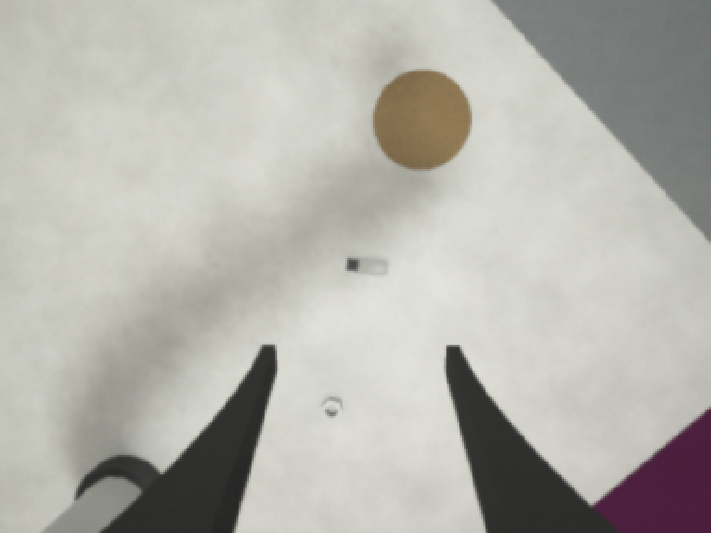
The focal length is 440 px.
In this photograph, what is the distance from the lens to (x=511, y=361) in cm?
43.4

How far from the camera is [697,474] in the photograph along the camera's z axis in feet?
1.900

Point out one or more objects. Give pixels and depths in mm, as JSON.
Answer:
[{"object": "plug", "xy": [368, 266], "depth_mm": 427}, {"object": "coaster", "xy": [422, 119], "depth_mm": 414}, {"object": "nut", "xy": [331, 415], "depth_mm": 445}]

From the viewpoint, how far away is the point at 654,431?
43.2 cm

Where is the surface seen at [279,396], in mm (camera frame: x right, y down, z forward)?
(-77, 132, 452)

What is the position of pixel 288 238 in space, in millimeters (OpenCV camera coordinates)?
(-65, -27, 437)

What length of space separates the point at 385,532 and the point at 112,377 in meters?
0.323

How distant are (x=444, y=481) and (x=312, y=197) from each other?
0.316 m

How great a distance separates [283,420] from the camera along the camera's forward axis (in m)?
0.455

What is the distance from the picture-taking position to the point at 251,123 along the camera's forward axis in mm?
428

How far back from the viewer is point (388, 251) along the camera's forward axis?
43.2 cm

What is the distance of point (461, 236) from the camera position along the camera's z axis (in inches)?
16.78

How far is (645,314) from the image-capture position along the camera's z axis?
0.422m
